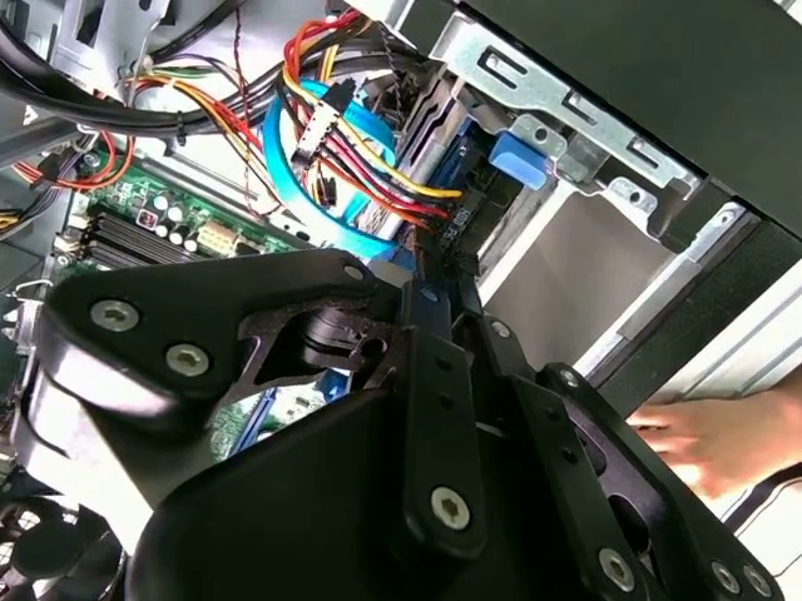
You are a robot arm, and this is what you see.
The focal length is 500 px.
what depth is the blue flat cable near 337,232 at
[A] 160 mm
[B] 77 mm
[A]

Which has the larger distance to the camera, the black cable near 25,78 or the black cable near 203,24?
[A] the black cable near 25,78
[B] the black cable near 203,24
[B]

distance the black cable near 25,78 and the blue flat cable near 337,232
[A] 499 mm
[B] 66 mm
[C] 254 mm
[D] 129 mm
[D]

